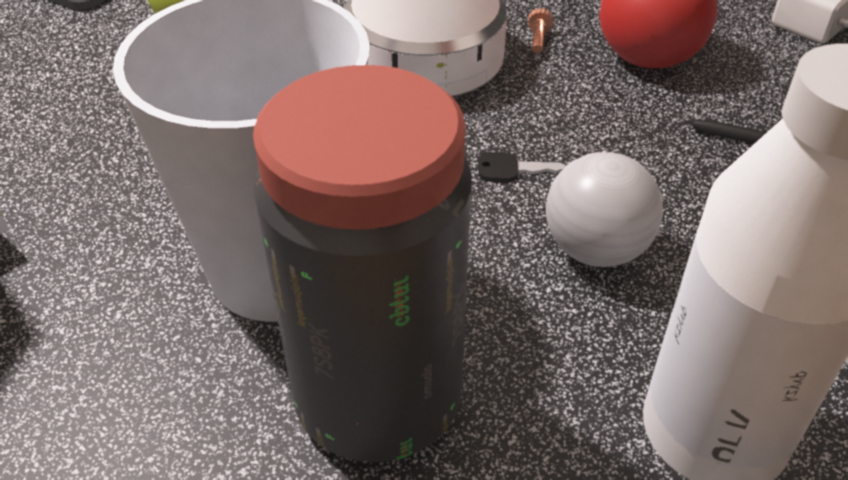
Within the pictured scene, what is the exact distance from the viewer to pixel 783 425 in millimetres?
260

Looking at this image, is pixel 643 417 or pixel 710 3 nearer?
pixel 643 417

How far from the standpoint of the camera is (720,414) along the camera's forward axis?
26.2cm

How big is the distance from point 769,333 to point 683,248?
0.139 metres

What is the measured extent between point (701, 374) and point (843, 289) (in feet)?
0.180

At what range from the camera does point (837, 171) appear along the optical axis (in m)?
0.205

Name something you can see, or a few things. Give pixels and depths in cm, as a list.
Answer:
- ball [604,209]: 32.8 cm
- bolt [539,27]: 47.6 cm

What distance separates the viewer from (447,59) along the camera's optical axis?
42.3cm

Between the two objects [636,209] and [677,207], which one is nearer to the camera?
[636,209]

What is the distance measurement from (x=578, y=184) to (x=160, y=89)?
160 millimetres

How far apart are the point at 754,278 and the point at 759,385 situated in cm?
4.1

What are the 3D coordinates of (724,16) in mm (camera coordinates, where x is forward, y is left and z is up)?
(504, -176, 131)

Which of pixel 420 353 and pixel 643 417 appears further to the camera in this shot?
pixel 643 417

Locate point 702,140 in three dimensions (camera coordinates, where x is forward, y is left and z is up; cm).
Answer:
(42.1, -13.7, 4.9)

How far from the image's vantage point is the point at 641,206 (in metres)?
0.330

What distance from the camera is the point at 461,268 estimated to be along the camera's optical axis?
248mm

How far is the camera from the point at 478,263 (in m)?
0.362

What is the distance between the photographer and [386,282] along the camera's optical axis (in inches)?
8.92
